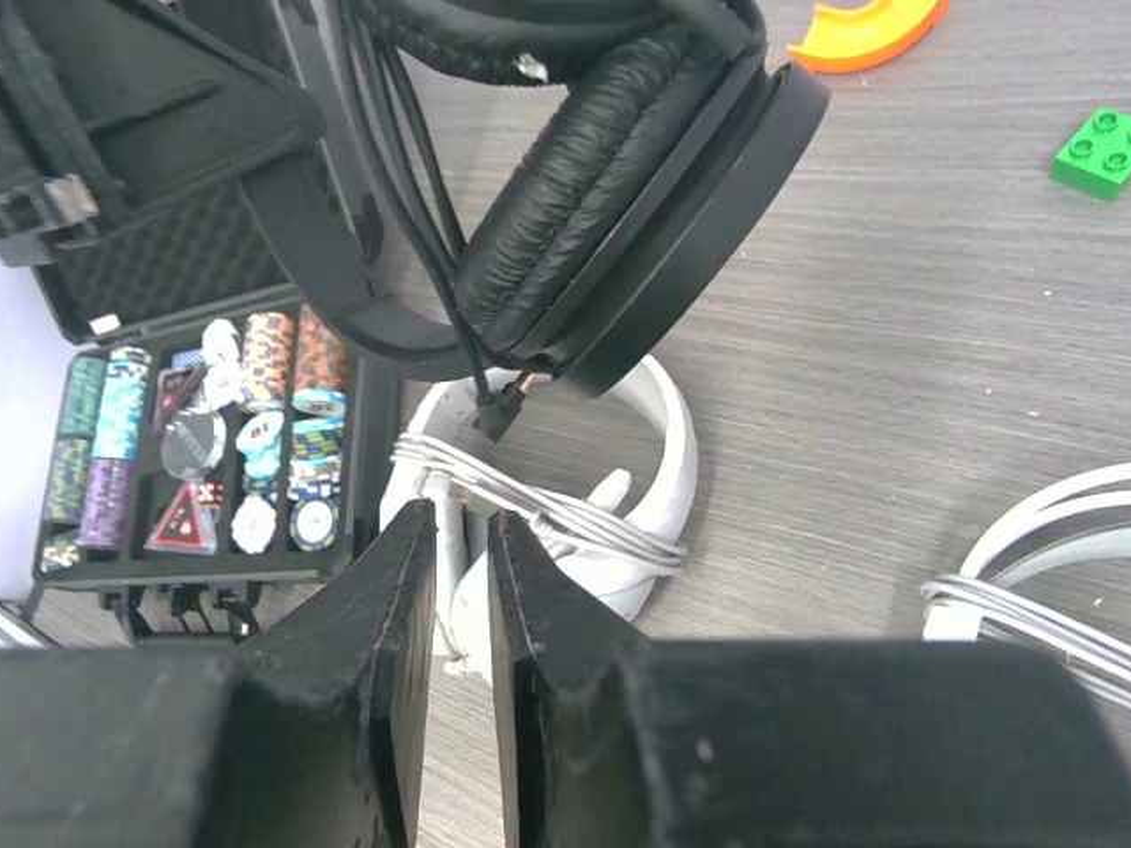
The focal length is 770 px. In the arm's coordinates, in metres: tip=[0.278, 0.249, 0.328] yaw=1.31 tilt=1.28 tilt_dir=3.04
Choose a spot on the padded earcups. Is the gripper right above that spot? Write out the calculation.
Padded earcups: pixel (619, 196)
Where the gripper would land: (748, 652)
Offset right in the image ≈ 0.048 m (measured in the arm's xy plane; from this camera angle, the point appears left of the landing spot)
Offset up in the image ≈ 0.032 m
Image right, in the arm's axes = (cos(yaw), sin(yaw)) = (cos(1.31), sin(1.31)) = (0.258, 0.966)
Image up, in the arm's axes = (-sin(yaw), cos(yaw)) = (-0.966, 0.258)
Move = offset right × image right + offset up × image up = 0.048 × (0.258, 0.966) + 0.032 × (-0.966, 0.258) = (-0.019, 0.055) m
Goal = tip + move = (0.278, 0.249) + (-0.019, 0.055) = (0.259, 0.304) m
Distance to move = √((-0.019)² + 0.055²) = 0.058 m
Lined up (within 0.02 m)? 0.058 ≥ 0.02, so no
